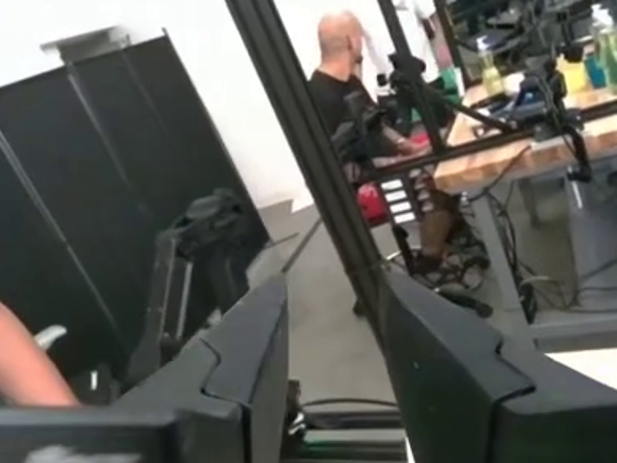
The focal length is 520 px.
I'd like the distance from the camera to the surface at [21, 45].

Approximately 3.50 metres.

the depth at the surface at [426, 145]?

About 1.77 metres from the camera.

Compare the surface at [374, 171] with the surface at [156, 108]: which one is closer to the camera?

Closer: the surface at [374, 171]

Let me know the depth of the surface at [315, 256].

It's about 3.64 metres away.

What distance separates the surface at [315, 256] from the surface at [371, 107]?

1.93 metres

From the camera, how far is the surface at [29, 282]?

About 2.27 metres.

